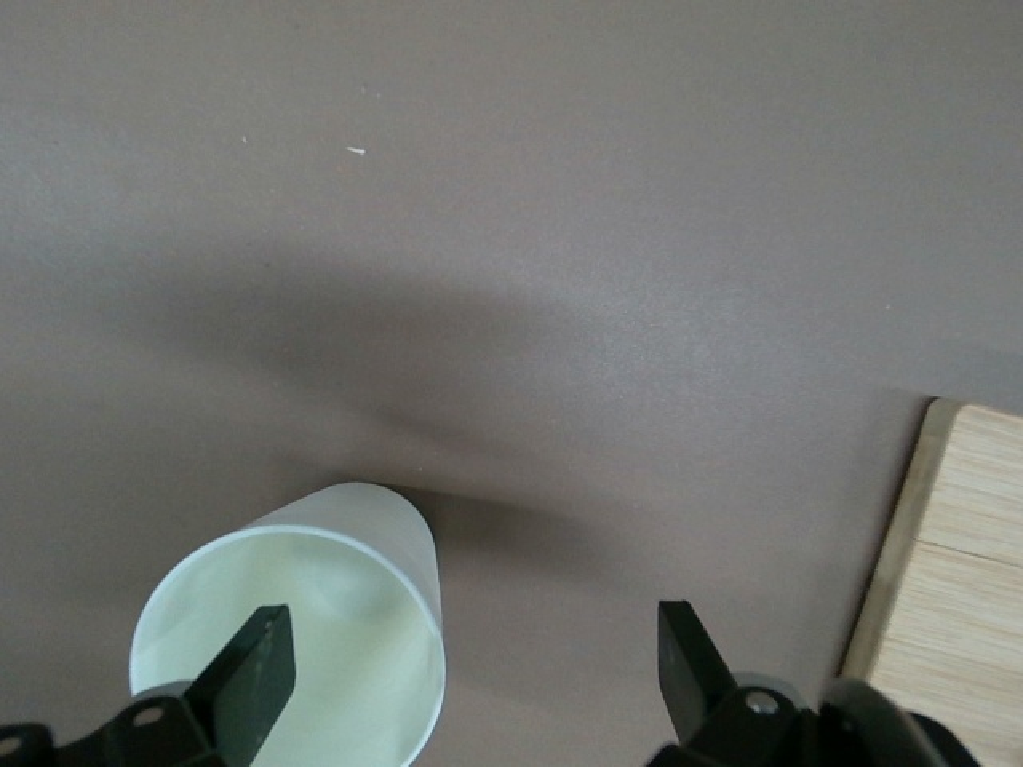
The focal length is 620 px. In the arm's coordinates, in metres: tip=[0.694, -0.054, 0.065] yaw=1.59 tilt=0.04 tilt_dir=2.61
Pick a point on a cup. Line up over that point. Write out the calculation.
Cup: pixel (389, 647)
Where the gripper would land: (480, 534)
Gap right in the picture ~ -0.031 m
Gap up in the picture ~ -0.033 m
Picture right, in the arm's axes = (cos(yaw), sin(yaw)) = (cos(1.59), sin(1.59)) = (-0.019, 1.000)
Picture up, in the arm's axes = (-sin(yaw), cos(yaw)) = (-1.000, -0.019)
Move = gap right * picture right + gap up * picture up = -0.031 * (-0.019, 1.000) + (-0.033) * (-1.000, -0.019) = (0.034, -0.030) m
Target = tip + move = (0.694, -0.054) + (0.034, -0.030) = (0.728, -0.084) m
Distance to move = sqrt(0.034**2 + (-0.030)**2) = 0.045 m
Lined up before moving (within 0.02 m)? 0.045 >= 0.02, so no
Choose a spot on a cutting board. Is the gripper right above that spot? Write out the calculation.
Cutting board: pixel (939, 627)
Where the gripper would land: (480, 534)
Gap right in the picture ~ 0.163 m
Gap up in the picture ~ -0.033 m
Picture right, in the arm's axes = (cos(yaw), sin(yaw)) = (cos(1.59), sin(1.59)) = (-0.019, 1.000)
Picture up, in the arm's axes = (-sin(yaw), cos(yaw)) = (-1.000, -0.019)
Move = gap right * picture right + gap up * picture up = 0.163 * (-0.019, 1.000) + (-0.033) * (-1.000, -0.019) = (0.030, 0.164) m
Target = tip + move = (0.694, -0.054) + (0.030, 0.164) = (0.724, 0.110) m
Distance to move = sqrt(0.030**2 + 0.164**2) = 0.167 m
Lined up (within 0.02 m)? 0.167 >= 0.02, so no
